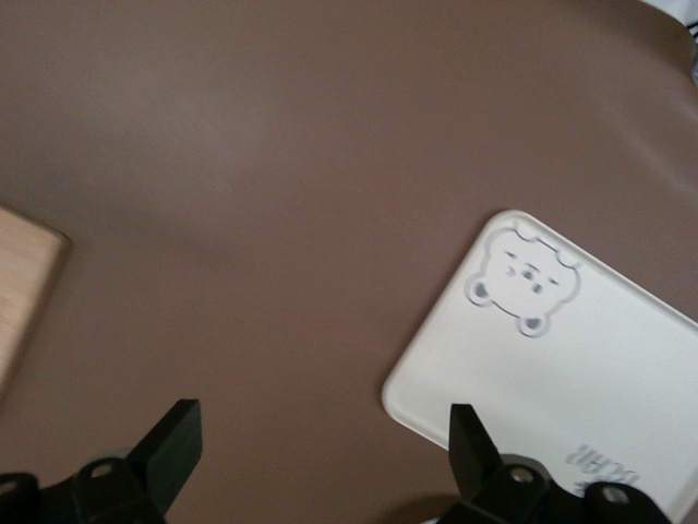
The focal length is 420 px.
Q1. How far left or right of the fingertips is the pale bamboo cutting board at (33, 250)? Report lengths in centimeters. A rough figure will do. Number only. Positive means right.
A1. -32

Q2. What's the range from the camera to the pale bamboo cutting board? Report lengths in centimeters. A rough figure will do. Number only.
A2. 43

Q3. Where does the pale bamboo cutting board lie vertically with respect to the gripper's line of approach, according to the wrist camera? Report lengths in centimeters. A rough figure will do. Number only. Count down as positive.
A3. -6

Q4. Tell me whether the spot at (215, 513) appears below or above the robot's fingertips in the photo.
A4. below

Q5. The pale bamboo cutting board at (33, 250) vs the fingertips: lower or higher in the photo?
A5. higher

